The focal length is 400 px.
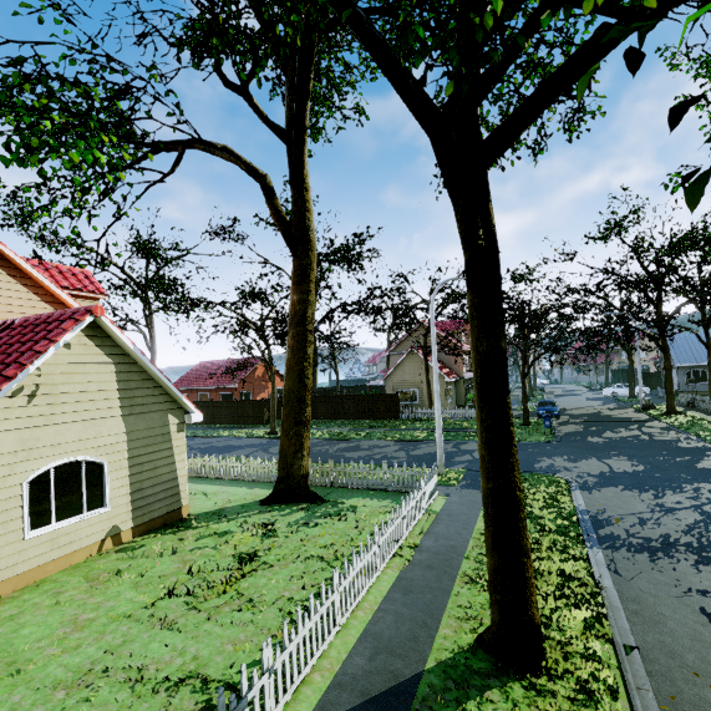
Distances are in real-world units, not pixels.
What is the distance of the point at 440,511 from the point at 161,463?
8.99 meters

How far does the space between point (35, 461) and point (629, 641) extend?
12.7 metres

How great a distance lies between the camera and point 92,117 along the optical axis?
10.7 m

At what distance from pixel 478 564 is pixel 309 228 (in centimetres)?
1198

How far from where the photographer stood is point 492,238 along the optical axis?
666cm

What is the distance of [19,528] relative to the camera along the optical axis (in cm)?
914

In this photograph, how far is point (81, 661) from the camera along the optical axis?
6511 mm

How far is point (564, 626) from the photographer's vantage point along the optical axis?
22.6 ft

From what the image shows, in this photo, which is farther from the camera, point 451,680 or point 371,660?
point 371,660

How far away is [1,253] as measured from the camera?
44.1 ft

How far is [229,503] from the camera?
47.1 ft

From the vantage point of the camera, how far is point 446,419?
109 ft

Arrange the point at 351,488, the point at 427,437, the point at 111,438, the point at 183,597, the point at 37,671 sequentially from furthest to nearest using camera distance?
the point at 427,437 > the point at 351,488 > the point at 111,438 > the point at 183,597 > the point at 37,671

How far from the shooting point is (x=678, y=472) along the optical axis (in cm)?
1550

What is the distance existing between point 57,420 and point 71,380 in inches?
41.0

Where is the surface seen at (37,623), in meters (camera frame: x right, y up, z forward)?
(-6.08, -5.15, 7.67)

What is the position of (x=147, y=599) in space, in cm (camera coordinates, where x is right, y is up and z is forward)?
(-434, -513, 833)

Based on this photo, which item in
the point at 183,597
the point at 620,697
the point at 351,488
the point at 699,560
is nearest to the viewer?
the point at 620,697

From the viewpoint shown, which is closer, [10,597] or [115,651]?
[115,651]

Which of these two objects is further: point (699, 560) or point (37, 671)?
point (699, 560)

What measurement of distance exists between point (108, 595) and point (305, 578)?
415 centimetres

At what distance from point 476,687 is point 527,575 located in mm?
1728

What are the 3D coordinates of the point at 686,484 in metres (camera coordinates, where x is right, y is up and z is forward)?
(11.90, -4.68, 13.97)
